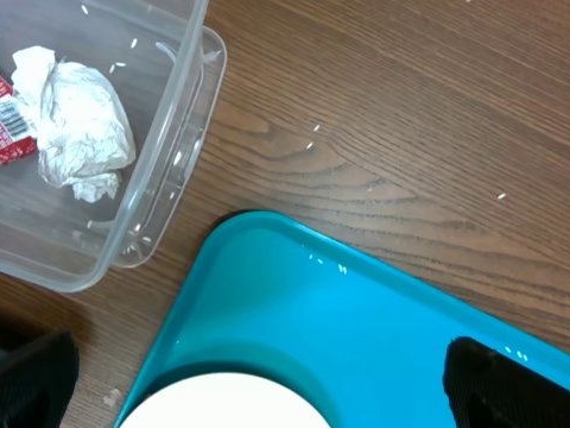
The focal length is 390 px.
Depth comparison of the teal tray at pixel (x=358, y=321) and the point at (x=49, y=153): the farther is the teal tray at pixel (x=358, y=321).
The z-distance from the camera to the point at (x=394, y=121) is 31.4 centimetres.
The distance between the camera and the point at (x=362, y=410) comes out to 31.5 centimetres.
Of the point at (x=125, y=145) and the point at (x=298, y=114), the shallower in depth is the point at (x=125, y=145).
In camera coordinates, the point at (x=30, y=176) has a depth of 28.1 centimetres.
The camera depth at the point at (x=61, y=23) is 27.6 centimetres.
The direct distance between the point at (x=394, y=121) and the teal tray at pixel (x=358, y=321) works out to 16.2 centimetres.
